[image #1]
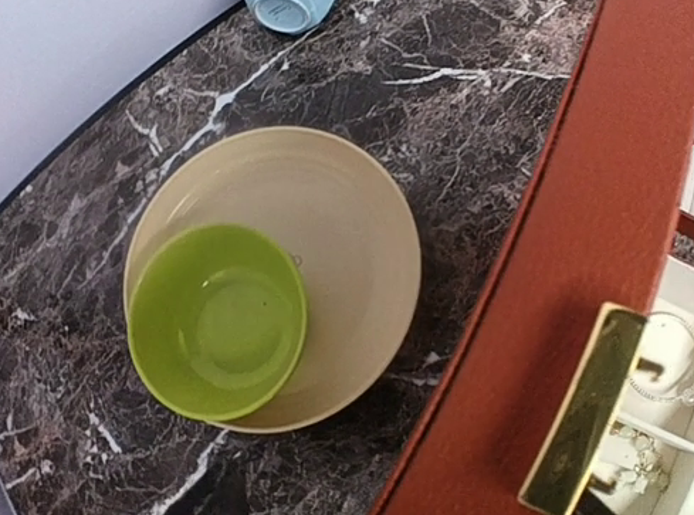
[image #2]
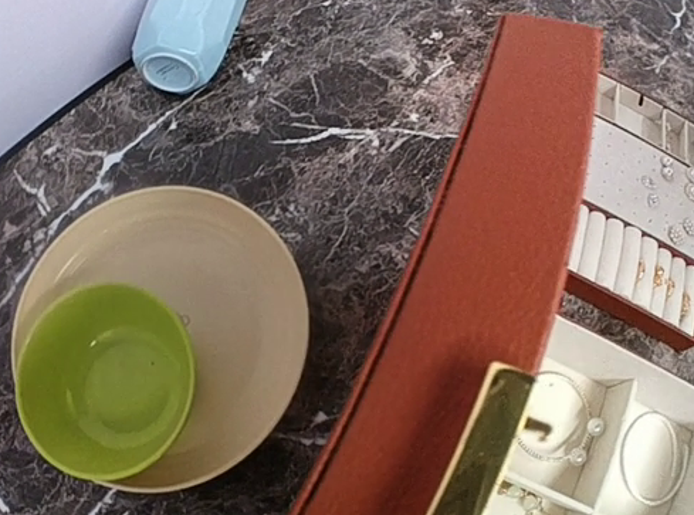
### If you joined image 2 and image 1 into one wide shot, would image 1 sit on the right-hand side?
no

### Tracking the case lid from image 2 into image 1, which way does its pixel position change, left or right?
right

